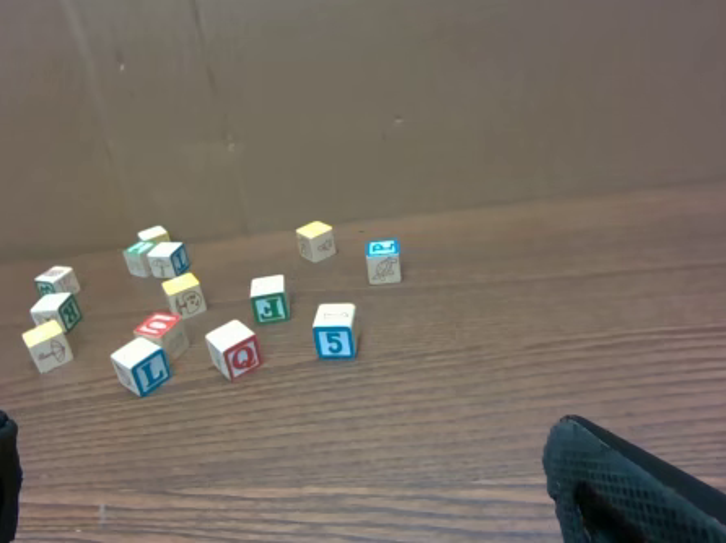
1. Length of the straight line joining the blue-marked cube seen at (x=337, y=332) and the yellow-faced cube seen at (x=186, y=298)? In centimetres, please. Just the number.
16.4
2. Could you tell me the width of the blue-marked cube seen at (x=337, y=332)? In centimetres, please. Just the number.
3.4
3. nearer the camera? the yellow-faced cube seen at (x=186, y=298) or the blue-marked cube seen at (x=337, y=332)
blue-marked cube
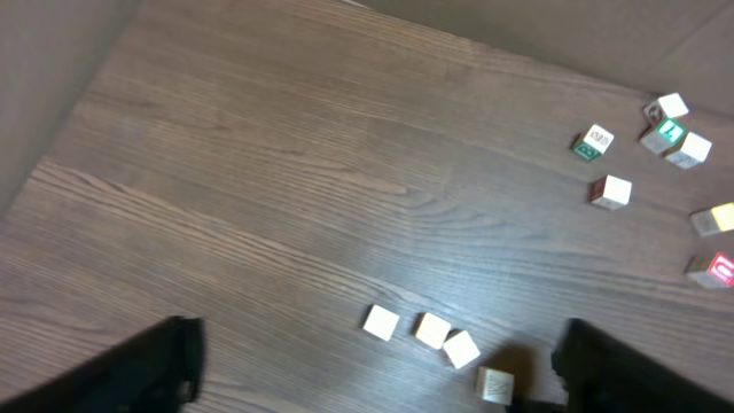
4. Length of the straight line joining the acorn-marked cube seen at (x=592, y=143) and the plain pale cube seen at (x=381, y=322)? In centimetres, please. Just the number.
34.7
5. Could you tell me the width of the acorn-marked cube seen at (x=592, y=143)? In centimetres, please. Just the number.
3.5
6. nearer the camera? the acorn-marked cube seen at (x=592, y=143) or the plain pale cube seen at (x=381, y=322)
plain pale cube
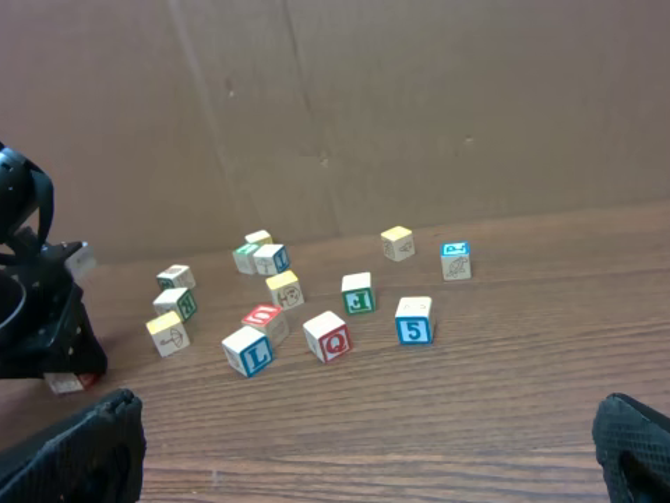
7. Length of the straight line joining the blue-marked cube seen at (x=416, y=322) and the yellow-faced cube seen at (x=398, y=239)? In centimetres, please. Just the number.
16.5
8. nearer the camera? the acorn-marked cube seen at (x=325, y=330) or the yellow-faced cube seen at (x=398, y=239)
acorn-marked cube
